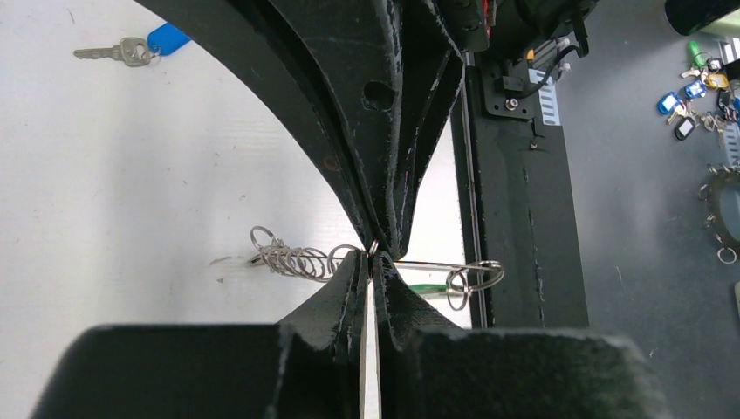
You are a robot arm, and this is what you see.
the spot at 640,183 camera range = 19.8 inches
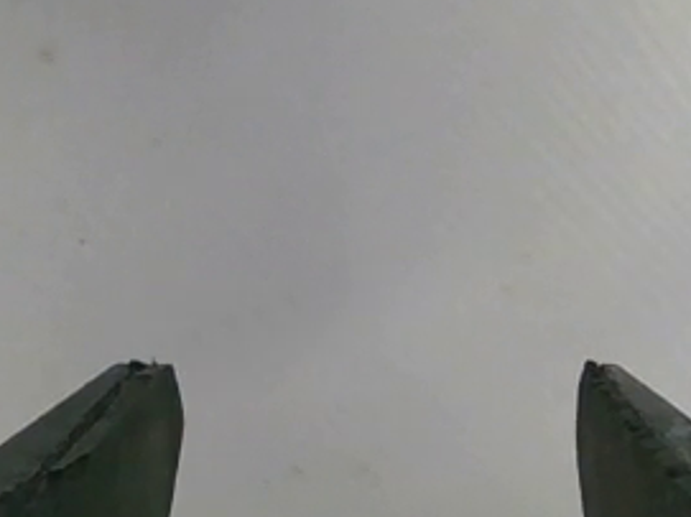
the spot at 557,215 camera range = 11.5 inches
